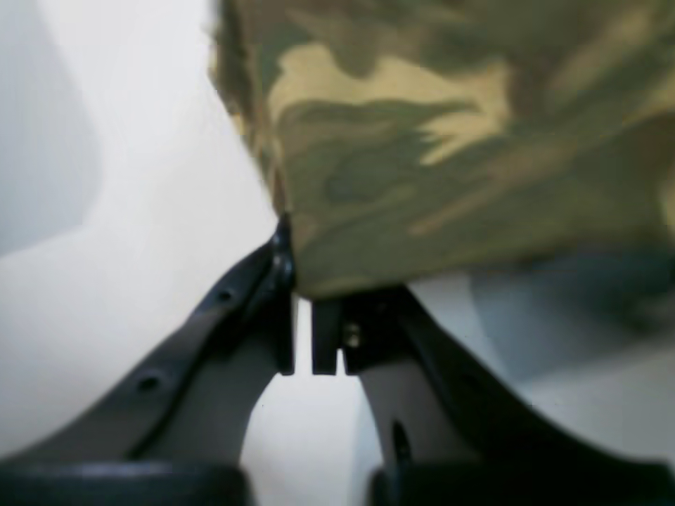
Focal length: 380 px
[request] Distance from camera: which is greater, the spot at (22, 329) or the spot at (159, 151)?
A: the spot at (159, 151) B: the spot at (22, 329)
[reply] B
[request] How far off is the spot at (170, 232) from the spot at (10, 164)?
A: 21.3 cm B: 3.7 cm C: 6.6 cm D: 11.8 cm
[reply] A
[request] Which is at less depth: the spot at (402, 385) or the spot at (170, 232)?
A: the spot at (402, 385) B: the spot at (170, 232)
[reply] A
[request] How far is the spot at (128, 84) from me, looking through this camera?
A: 7.1 cm B: 3.7 cm C: 13.8 cm D: 26.7 cm
[reply] D
[request] whats closer to the camera the spot at (10, 164) or the spot at (400, 365)
A: the spot at (10, 164) B: the spot at (400, 365)
[reply] B
[request] How distant is the spot at (159, 151) from the spot at (128, 84)?
A: 3.1 cm B: 6.5 cm
[reply] B
